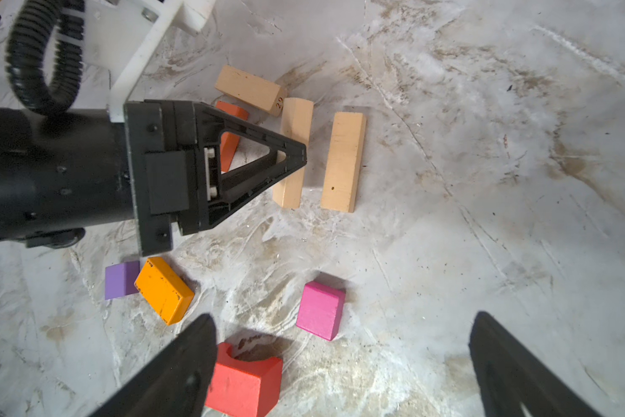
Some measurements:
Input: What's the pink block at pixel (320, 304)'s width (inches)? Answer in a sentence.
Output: In reality, the pink block at pixel (320, 304) is 1.3 inches wide.
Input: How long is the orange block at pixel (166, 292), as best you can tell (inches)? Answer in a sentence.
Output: Along its longest axis, the orange block at pixel (166, 292) measures 2.4 inches.
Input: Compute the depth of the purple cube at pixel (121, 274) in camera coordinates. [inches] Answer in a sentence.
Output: From where the picture was taken, the purple cube at pixel (121, 274) is about 11.0 inches away.
